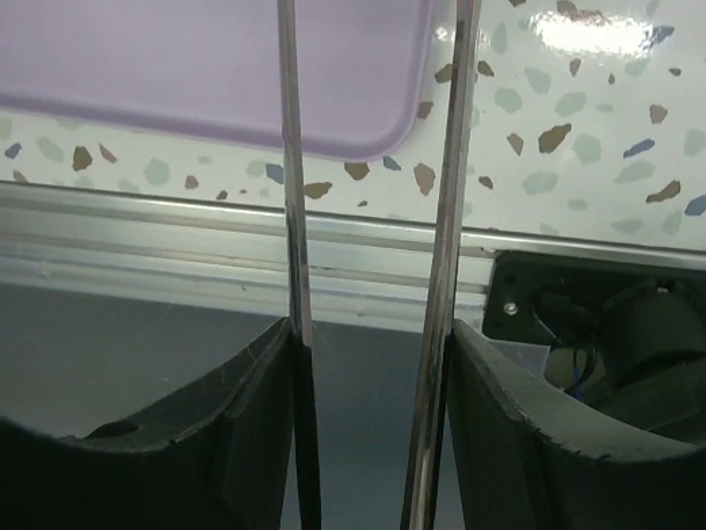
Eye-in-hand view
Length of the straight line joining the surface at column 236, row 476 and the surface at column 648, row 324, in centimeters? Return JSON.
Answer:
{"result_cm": 29.1}
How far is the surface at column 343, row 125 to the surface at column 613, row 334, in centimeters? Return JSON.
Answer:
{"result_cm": 20.0}
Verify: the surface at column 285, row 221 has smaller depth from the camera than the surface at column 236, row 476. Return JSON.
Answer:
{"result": false}
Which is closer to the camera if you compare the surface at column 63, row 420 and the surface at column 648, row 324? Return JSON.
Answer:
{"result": "surface at column 648, row 324"}
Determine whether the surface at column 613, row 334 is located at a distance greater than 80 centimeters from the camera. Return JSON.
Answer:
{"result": false}
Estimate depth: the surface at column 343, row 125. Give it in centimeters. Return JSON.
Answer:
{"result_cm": 29.8}
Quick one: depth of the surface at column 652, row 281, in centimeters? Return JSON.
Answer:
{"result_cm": 32.3}
